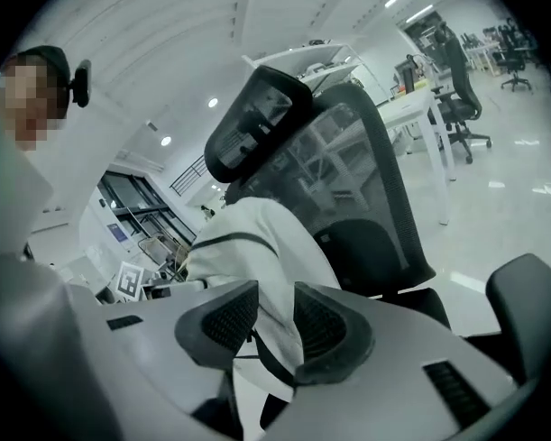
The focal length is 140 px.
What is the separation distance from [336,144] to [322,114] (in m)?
0.073

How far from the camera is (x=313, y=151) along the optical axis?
0.284 meters

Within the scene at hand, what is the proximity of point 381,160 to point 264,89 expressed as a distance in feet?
0.964

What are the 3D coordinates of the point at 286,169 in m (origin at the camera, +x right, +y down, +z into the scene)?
(0.028, -0.132, 0.333)

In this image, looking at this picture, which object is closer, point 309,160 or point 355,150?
point 355,150

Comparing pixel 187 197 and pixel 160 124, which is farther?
pixel 187 197

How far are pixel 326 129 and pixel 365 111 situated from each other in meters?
0.092

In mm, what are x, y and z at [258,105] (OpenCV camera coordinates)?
(-40, -268, 254)

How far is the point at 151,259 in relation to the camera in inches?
90.85

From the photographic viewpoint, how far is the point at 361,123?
21.4 cm

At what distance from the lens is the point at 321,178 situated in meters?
0.305

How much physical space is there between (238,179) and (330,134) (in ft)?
0.968

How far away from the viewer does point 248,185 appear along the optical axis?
0.407 metres

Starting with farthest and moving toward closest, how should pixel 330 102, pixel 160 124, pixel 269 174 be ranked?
pixel 160 124, pixel 269 174, pixel 330 102

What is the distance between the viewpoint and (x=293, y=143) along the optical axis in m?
0.295

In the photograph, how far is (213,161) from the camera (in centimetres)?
36.9

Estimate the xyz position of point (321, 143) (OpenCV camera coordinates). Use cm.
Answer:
(10.4, -17.1, 26.9)

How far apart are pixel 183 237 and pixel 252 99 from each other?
18.351 ft

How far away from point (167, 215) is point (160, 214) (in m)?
0.362

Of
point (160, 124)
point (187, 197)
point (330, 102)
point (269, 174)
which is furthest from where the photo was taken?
point (187, 197)

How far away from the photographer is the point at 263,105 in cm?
25.2

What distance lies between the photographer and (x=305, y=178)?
0.322 metres

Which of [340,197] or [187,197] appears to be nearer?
[340,197]
